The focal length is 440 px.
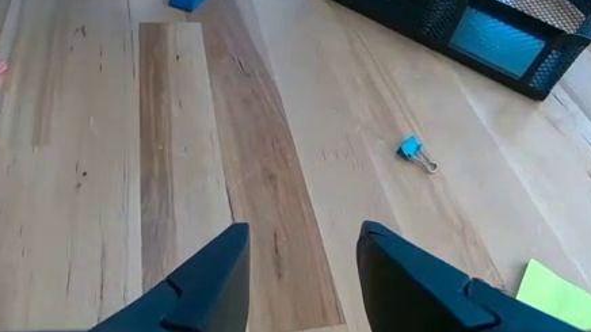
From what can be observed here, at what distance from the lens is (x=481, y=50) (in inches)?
13.89

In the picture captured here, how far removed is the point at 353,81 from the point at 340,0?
3.87 inches

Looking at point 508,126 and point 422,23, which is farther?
point 422,23

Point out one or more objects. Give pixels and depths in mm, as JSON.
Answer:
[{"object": "blue clip", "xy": [411, 153], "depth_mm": 268}]

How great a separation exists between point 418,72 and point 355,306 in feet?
0.63

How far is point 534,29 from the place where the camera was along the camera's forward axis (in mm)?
387

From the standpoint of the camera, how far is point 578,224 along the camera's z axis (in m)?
0.26

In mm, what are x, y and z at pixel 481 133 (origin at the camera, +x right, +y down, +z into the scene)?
(122, -21, 298)

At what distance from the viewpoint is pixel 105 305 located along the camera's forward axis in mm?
183

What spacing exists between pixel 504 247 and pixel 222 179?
154 mm

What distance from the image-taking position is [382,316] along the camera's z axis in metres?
0.09

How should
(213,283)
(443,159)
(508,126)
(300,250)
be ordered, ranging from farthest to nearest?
(508,126) → (443,159) → (300,250) → (213,283)

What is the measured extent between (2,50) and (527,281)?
0.33 meters

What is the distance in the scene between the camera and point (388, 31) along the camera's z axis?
35.6 cm

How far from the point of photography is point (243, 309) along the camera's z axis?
92mm

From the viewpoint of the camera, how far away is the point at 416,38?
352mm

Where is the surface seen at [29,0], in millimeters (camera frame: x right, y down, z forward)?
(-190, -118, 303)

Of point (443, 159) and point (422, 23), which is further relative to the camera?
point (422, 23)
